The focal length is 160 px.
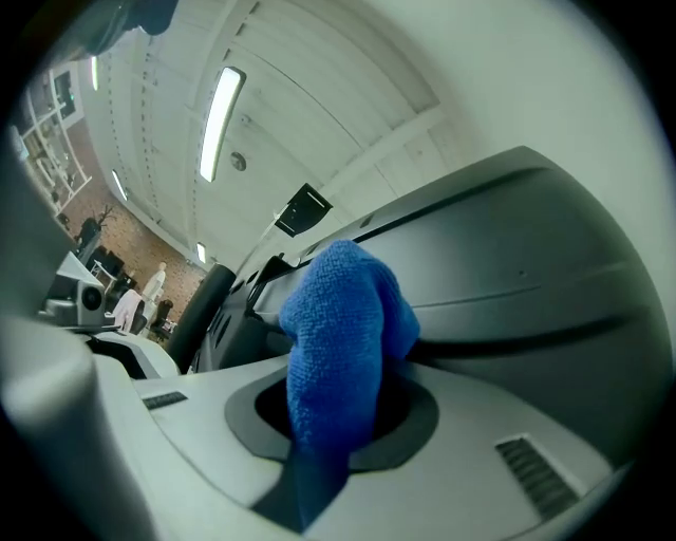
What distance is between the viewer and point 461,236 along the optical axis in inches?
4.55

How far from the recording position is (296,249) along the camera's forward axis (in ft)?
8.35

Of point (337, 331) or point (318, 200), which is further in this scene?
point (318, 200)

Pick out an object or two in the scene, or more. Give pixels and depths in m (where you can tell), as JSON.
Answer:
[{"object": "person", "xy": [155, 283]}, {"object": "cloth", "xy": [343, 349], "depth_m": 0.053}]

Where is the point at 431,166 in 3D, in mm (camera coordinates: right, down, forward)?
(797, -874, 1104)

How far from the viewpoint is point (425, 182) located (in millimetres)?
1233

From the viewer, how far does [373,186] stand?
1.42 m

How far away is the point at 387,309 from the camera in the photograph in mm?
73

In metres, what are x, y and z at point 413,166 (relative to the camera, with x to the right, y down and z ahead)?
(0.653, -0.885, 1.159)

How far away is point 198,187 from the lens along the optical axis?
184.6 cm

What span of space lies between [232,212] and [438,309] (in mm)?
2826

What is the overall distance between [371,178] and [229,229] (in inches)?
99.72

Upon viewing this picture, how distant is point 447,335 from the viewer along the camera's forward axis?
8.1 centimetres

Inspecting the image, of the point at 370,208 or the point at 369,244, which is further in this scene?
the point at 370,208

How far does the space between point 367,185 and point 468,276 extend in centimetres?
158.3

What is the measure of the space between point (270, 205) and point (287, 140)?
2.914 ft

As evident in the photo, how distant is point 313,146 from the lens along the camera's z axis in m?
1.24

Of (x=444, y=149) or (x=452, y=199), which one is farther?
(x=444, y=149)
